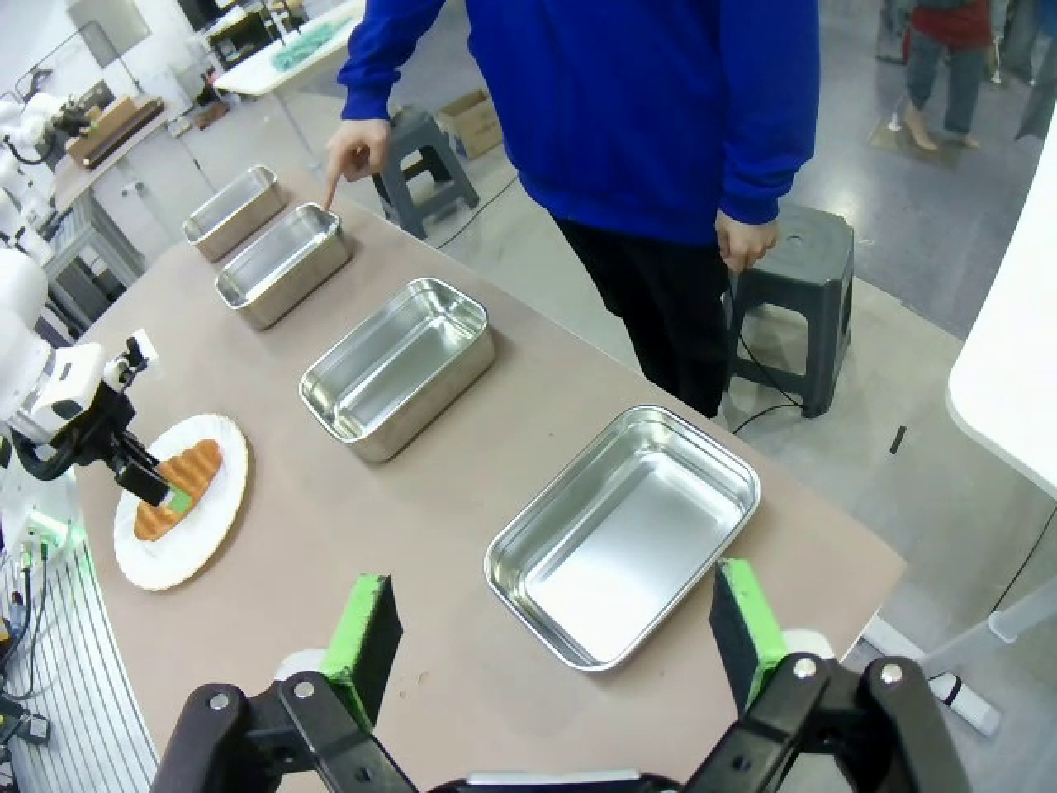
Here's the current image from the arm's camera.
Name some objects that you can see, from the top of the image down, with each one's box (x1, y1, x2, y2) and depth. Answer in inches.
- white table: [215, 0, 365, 173], 58.9 in
- cardboard box: [438, 89, 502, 159], 92.4 in
- cardboard box: [66, 97, 139, 164], 69.5 in
- gray plastic stool: [373, 107, 479, 238], 77.6 in
- white table: [53, 111, 172, 230], 72.1 in
- white table: [865, 116, 1057, 735], 16.7 in
- silver metal tray: [183, 165, 286, 263], 33.6 in
- gray plastic stool: [43, 192, 145, 332], 69.4 in
- white table: [78, 195, 903, 790], 16.4 in
- silver metal tray: [215, 203, 352, 329], 31.4 in
- gray plastic stool: [728, 205, 854, 418], 45.1 in
- silver metal tray: [299, 278, 495, 463], 24.2 in
- silver metal tray: [484, 406, 760, 671], 17.9 in
- white plate: [114, 415, 249, 591], 21.5 in
- brown croissant: [134, 439, 223, 542], 23.1 in

